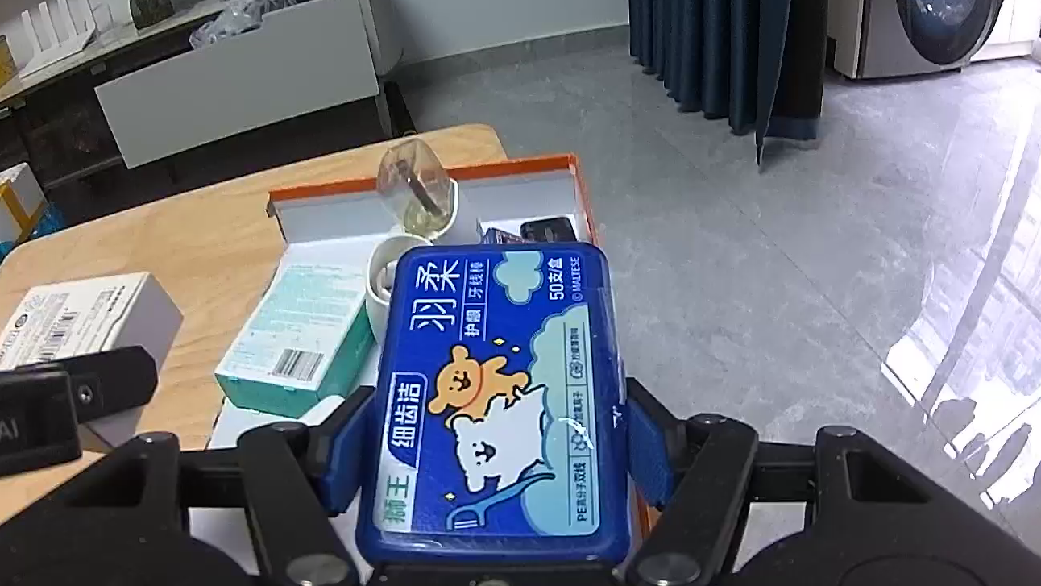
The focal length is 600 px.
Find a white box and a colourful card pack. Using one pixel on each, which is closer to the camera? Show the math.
White box: at (75, 317), depth ≈ 16.8 cm
Colourful card pack: at (499, 448), depth ≈ 10.9 cm
Comparison: 10.9 < 16.8
Closer to the camera: colourful card pack
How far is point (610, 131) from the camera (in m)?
1.370
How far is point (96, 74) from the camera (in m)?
1.126
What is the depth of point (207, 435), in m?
0.314
